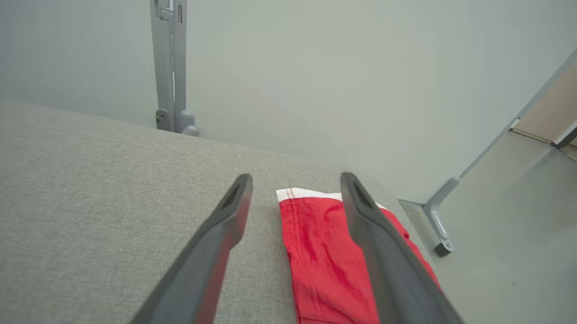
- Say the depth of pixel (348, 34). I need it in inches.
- Pixel (348, 34) has a depth from the camera of 19.3 inches.
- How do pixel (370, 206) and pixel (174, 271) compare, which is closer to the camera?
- When pixel (370, 206) and pixel (174, 271) are compared by distance to the camera, the closer is pixel (174, 271).
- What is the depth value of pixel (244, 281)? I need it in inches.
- Seen from the camera, pixel (244, 281) lies at a depth of 7.9 inches.
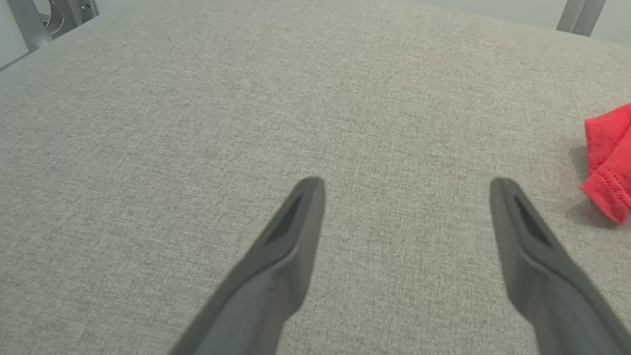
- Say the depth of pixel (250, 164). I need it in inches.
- Pixel (250, 164) has a depth from the camera of 9.6 inches.
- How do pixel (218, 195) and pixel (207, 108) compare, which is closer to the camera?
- When pixel (218, 195) and pixel (207, 108) are compared by distance to the camera, the closer is pixel (218, 195).
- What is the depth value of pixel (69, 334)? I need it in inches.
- Seen from the camera, pixel (69, 334) lies at a depth of 7.5 inches.
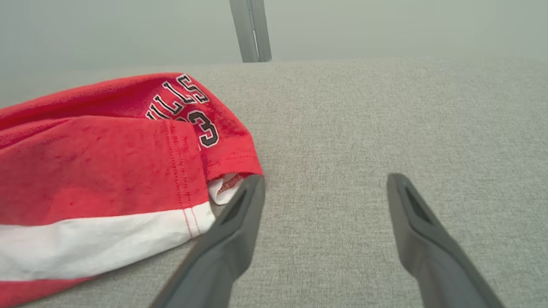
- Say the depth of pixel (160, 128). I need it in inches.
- Pixel (160, 128) has a depth from the camera of 8.2 inches.
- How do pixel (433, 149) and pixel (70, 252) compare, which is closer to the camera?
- When pixel (433, 149) and pixel (70, 252) are compared by distance to the camera, the closer is pixel (70, 252).
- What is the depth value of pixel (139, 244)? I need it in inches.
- Seen from the camera, pixel (139, 244) lies at a depth of 7.8 inches.
